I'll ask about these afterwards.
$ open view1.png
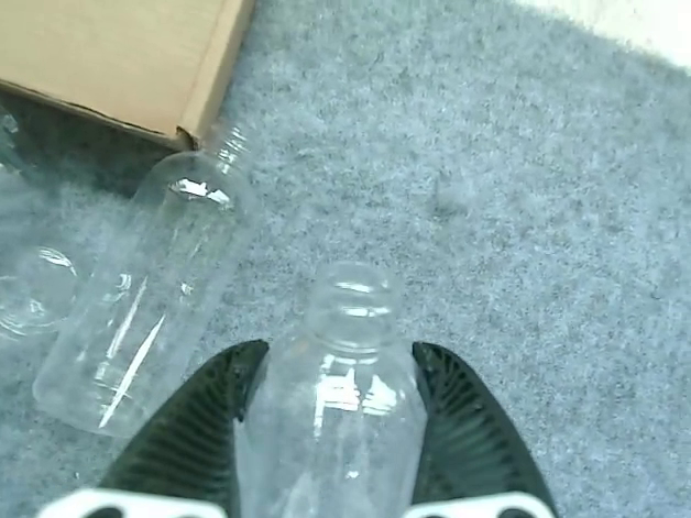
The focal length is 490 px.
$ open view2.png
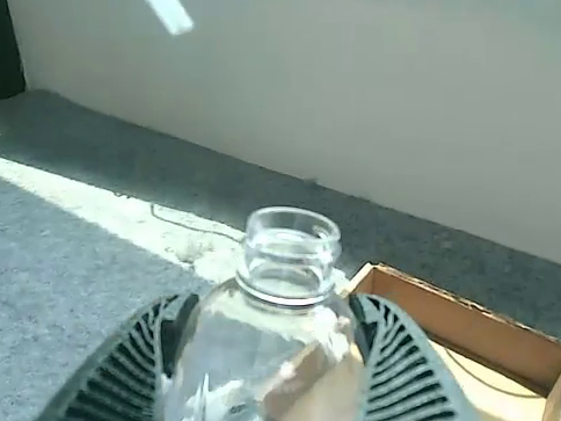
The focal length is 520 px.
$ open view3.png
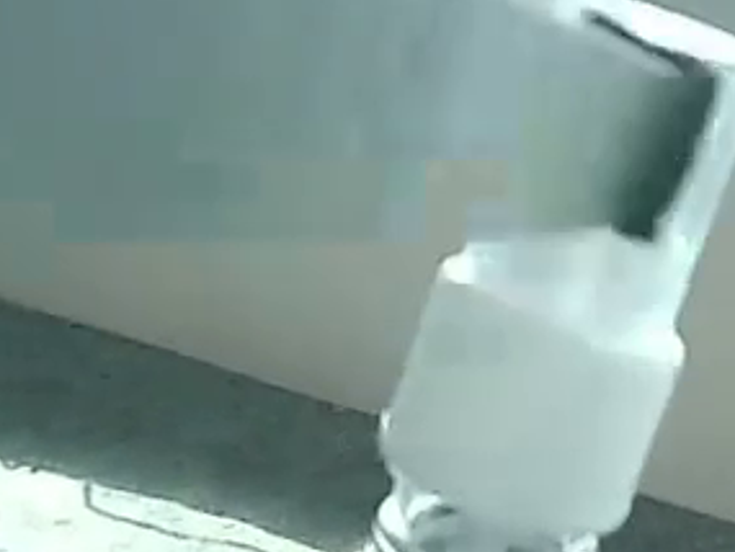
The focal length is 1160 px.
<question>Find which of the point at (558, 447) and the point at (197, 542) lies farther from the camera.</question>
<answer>point at (197, 542)</answer>
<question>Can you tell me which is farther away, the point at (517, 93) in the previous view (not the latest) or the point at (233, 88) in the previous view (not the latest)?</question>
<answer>point at (233, 88) in the previous view (not the latest)</answer>
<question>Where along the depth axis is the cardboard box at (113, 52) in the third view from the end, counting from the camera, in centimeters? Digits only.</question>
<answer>18.7</answer>
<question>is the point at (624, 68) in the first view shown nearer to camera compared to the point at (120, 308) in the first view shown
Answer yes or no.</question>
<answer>No.</answer>
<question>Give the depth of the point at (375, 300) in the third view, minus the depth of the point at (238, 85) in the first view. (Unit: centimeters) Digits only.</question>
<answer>38.4</answer>
